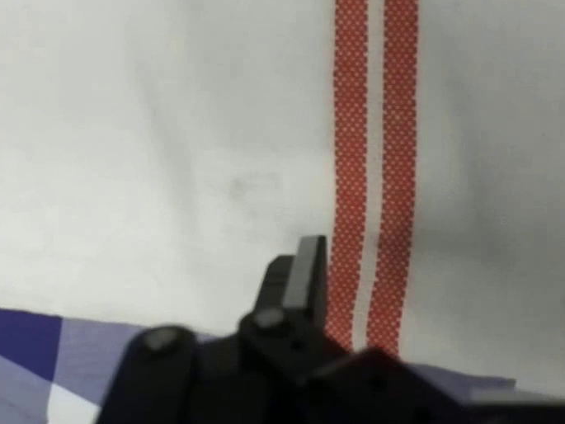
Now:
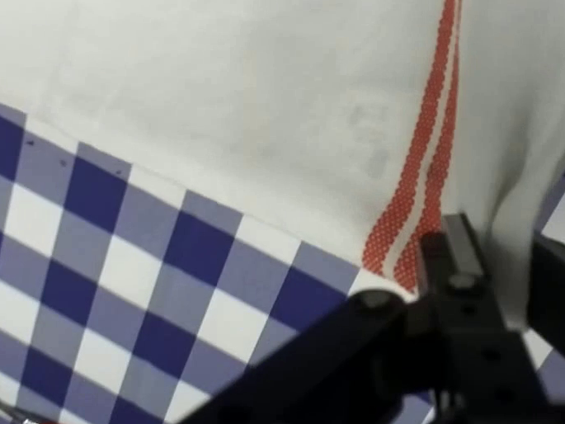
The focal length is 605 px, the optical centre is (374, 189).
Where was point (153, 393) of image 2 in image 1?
out of view
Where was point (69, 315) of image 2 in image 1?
out of view
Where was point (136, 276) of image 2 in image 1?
out of view
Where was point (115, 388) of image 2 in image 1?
out of view
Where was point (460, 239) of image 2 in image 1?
on the gripper
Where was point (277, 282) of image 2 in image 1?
out of view
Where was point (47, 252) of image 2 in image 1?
out of view
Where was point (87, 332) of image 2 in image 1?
out of view
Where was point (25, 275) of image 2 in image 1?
out of view
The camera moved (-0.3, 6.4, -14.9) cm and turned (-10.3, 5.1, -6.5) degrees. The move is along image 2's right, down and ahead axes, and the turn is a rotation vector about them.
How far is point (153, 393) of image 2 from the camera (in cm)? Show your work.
Match in image 1: out of view, so can't triangulate
Estimated depth ≈ 46.3 cm
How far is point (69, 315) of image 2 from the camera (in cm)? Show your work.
Match in image 1: out of view, so can't triangulate
Estimated depth ≈ 45.9 cm
